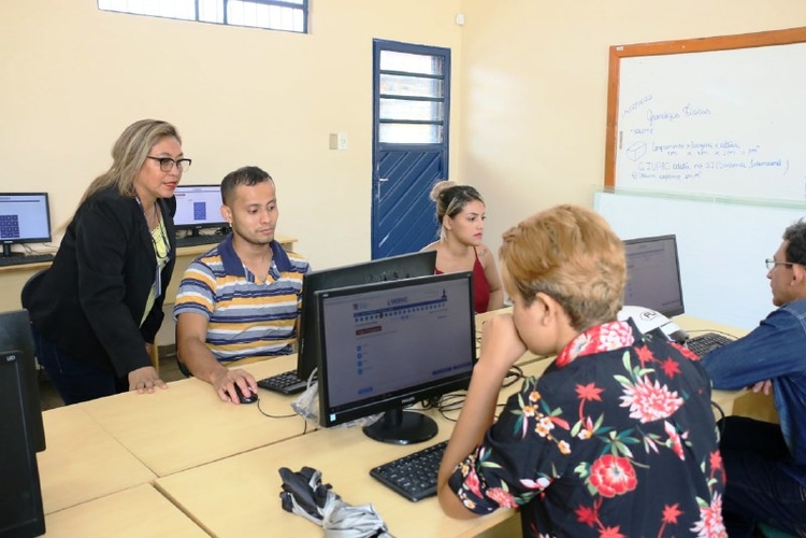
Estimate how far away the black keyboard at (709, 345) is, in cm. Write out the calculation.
Opposite edges: (685, 344), (733, 339)
True span ≈ 18.2 cm
Apparent span = √((733 - 685)² + (344 - 339)²) = 48 px
Focal length ≈ 700 px
Distance = focal length · true span / apparent span = 700 · 18.2 / 48 = 265.4 cm
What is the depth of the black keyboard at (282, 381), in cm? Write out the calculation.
Opposite edges: (257, 384), (307, 381)
True span ≈ 14.5 cm
Apparent span = √((307 - 257)² + (384 - 381)²) = 50 px
Distance = focal length · true span / apparent span = 700 · 14.5 / 50 = 203.0 cm
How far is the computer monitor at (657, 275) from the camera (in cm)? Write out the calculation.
Opposite edges: (669, 234), (669, 317)
True span ≈ 32.5 cm
Apparent span = 317 - 234 = 83 px
Distance = focal length · true span / apparent span = 700 · 32.5 / 83 = 274.1 cm
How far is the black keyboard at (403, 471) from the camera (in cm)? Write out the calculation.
Opposite edges: (369, 474), (447, 444)
True span ≈ 18.0 cm
Apparent span = √((447 - 369)² + (474 - 444)²) = 84 px
Distance = focal length · true span / apparent span = 700 · 18.0 / 84 = 150.0 cm
